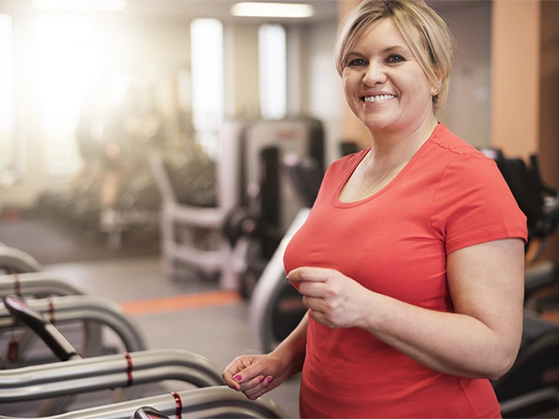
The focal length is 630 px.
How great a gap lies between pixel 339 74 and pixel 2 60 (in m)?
8.18

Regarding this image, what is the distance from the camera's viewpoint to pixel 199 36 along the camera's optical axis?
883cm

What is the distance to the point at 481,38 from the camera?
6.31 meters

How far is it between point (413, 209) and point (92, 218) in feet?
23.8

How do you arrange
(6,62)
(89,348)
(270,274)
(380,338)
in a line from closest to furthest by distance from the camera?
(380,338) → (89,348) → (270,274) → (6,62)

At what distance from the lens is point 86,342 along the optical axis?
272 centimetres

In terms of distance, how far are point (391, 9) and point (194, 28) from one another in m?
8.25

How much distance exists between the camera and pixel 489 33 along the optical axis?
6.29m

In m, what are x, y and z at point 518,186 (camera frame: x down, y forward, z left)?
(-0.08, 2.18, -0.83)

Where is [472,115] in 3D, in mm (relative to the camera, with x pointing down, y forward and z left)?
(-932, 6239, -1920)

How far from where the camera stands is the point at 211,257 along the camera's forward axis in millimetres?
5152

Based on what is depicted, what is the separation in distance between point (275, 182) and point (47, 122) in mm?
5058

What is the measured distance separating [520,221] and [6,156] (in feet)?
28.0

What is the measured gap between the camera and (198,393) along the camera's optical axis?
4.27ft

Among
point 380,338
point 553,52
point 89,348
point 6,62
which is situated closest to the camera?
point 380,338

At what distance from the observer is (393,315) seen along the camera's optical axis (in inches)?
34.3

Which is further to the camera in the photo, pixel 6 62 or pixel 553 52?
pixel 6 62

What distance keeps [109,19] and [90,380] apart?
7.70m

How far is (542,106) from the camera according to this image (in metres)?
4.61

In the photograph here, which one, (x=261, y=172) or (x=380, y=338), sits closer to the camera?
(x=380, y=338)

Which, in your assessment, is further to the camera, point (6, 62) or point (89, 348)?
point (6, 62)

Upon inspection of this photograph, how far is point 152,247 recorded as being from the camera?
291 inches

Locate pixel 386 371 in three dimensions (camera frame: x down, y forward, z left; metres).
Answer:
(0.26, 1.00, -0.17)
